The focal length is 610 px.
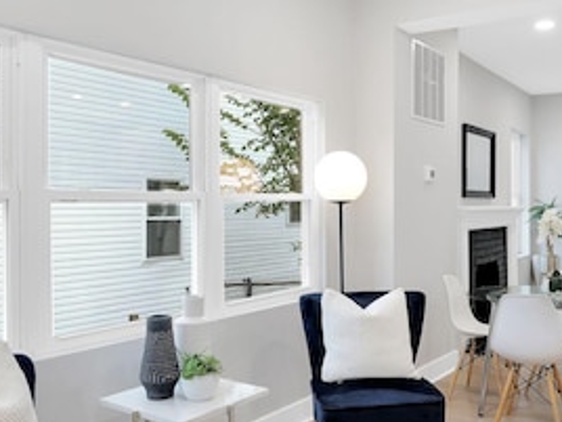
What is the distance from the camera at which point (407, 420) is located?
2668 millimetres

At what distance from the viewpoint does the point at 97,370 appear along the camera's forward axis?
276 centimetres

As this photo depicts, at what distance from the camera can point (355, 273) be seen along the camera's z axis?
3.97m

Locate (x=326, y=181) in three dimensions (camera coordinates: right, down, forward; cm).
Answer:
(27, -17, 350)

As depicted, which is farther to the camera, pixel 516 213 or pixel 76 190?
pixel 516 213

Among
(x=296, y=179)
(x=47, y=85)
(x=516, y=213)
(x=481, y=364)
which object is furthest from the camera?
(x=516, y=213)

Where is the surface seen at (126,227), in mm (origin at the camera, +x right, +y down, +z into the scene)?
(-709, 80, 3006)

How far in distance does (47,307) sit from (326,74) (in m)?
2.11

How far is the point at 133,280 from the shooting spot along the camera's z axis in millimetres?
3038

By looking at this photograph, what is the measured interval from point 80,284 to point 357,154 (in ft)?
6.30

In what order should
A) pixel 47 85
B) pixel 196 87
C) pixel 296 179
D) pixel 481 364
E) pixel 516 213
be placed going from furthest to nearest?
1. pixel 516 213
2. pixel 481 364
3. pixel 296 179
4. pixel 196 87
5. pixel 47 85

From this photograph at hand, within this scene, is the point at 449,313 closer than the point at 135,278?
No

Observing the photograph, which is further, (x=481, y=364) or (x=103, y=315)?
(x=481, y=364)

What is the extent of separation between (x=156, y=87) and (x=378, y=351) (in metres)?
1.68

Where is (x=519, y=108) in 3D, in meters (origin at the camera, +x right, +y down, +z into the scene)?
(2.84, -1.22, 6.99)

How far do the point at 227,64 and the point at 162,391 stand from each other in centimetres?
168

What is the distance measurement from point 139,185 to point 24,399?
1367 millimetres

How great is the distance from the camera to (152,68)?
3026 millimetres

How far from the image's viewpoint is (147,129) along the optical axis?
3076mm

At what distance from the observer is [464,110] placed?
5579 millimetres

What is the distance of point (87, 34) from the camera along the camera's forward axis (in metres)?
2.73

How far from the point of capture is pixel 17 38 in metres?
2.57

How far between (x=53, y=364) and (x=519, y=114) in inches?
237
